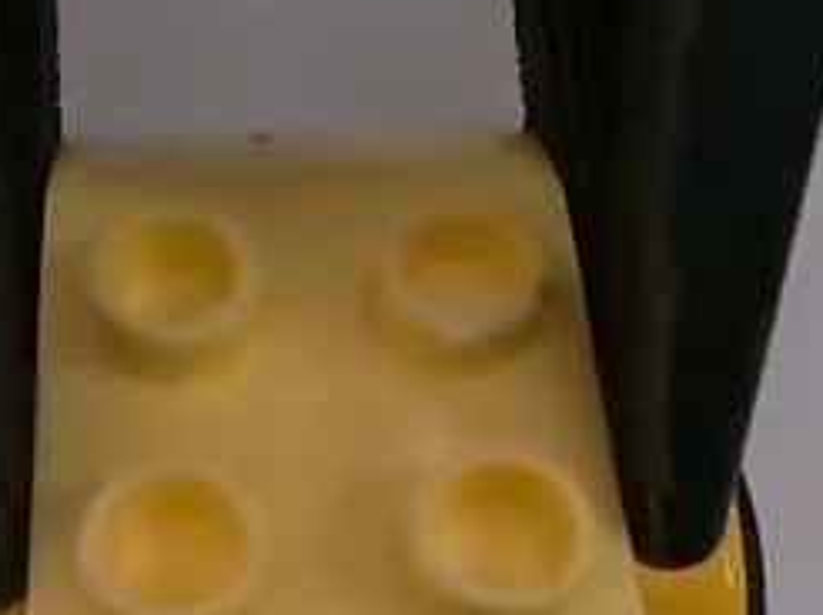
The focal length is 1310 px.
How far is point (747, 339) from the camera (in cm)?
6.7
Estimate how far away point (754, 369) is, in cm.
6.9
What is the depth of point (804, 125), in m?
0.062
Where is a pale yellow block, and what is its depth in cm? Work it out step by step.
Location: (312, 412)
Opposite edges: (35, 488), (610, 465)
Size in the image = √((610 − 35)² + (488 − 465)²) = 575 px
Real size ≈ 3.3 cm
Depth = focal length × real size / size in the image = 1310 × 3.3 / 575 = 7.5 cm
